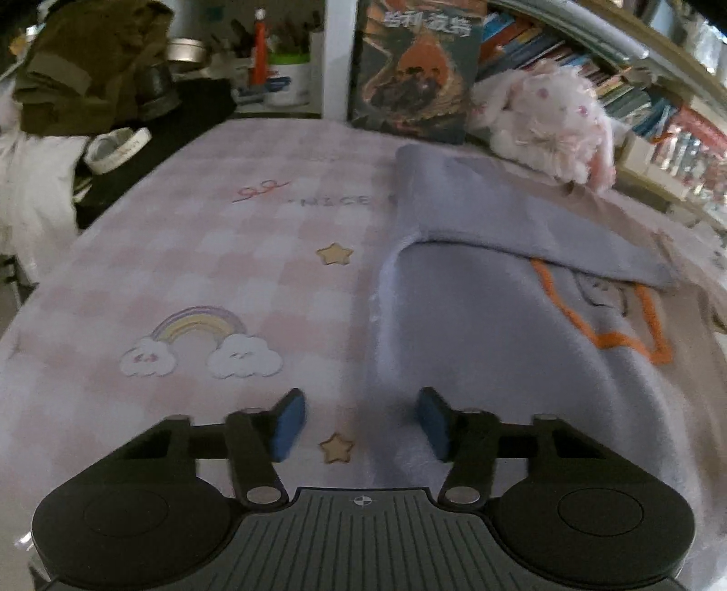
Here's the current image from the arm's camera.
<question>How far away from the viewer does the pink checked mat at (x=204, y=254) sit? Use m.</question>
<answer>0.236</answer>
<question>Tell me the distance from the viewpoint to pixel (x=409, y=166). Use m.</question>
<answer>0.316</answer>
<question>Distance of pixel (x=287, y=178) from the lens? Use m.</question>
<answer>0.323</answer>
